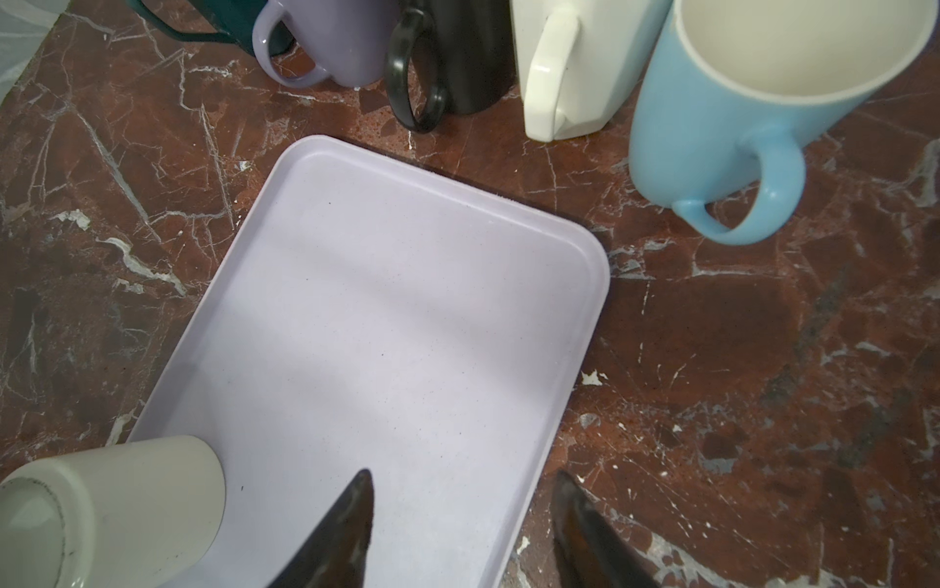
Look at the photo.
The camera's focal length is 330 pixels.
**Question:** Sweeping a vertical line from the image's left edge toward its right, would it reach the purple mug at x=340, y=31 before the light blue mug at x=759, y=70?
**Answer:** yes

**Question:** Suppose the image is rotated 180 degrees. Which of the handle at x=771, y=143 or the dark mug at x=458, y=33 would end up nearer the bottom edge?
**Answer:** the dark mug

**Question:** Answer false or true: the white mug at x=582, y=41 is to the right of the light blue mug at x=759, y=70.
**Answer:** false

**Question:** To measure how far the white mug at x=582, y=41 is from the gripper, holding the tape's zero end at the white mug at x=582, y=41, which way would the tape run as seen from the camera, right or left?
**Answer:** left

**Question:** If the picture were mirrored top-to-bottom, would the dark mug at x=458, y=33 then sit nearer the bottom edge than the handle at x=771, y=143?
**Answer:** yes

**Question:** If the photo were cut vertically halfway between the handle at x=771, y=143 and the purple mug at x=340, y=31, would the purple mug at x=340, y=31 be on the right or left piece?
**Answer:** left

